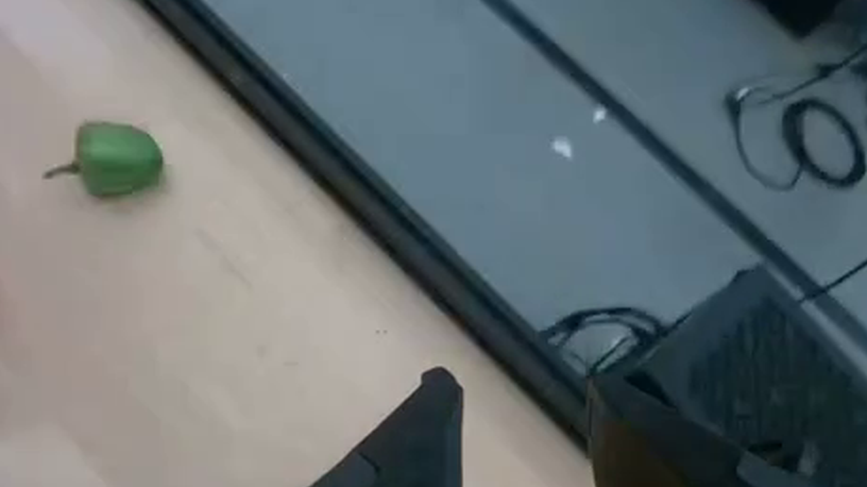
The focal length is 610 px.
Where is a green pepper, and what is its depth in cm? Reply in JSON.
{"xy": [118, 153], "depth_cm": 27.1}
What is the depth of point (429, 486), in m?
0.069
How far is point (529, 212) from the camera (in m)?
1.333
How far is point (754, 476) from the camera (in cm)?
7.0
